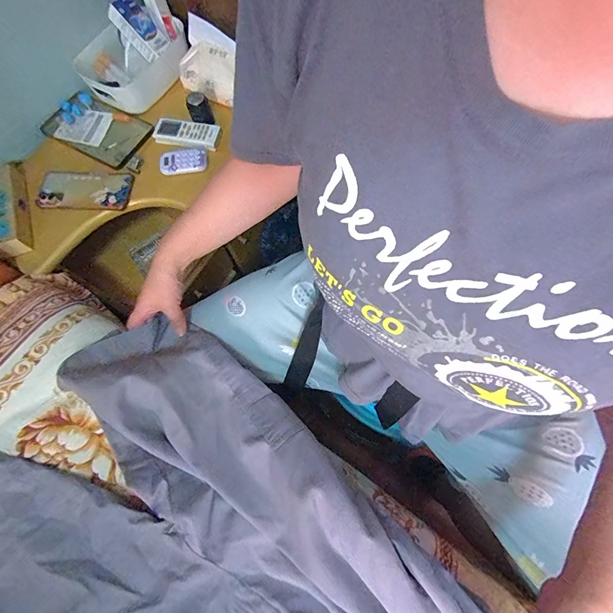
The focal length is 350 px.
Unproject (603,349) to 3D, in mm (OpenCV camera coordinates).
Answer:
(159, 23, 185)

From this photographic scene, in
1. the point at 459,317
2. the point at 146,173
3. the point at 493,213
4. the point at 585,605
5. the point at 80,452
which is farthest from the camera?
the point at 146,173

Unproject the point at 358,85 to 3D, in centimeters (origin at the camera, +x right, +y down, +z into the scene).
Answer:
(3.0, -12.5, 19.6)

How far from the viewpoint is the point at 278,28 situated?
8.60 inches

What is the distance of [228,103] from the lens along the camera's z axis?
2.213 feet

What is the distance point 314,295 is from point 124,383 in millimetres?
265

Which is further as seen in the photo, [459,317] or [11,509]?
[11,509]

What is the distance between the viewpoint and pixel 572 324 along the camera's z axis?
18.9 cm

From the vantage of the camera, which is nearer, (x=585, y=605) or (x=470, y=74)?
(x=470, y=74)

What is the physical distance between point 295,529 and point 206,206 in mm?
396

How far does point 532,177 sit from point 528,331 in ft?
0.282

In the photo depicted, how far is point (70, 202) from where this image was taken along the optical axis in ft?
2.045

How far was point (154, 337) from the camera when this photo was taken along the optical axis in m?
0.503

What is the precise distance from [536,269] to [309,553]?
1.210 feet

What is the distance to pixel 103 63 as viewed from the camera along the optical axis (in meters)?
0.693

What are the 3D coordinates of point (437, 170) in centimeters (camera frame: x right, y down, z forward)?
(7.5, -7.8, 19.7)

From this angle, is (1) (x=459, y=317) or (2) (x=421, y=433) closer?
(1) (x=459, y=317)

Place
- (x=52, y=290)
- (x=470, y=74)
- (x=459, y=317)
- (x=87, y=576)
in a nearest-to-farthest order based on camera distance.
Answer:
(x=470, y=74) < (x=459, y=317) < (x=87, y=576) < (x=52, y=290)

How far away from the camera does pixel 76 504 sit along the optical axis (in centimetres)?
42.5

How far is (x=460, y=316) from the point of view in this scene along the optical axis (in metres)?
0.222

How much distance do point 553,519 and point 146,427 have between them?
0.506 meters

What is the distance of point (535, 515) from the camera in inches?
16.90

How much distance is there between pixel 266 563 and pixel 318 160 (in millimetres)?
430
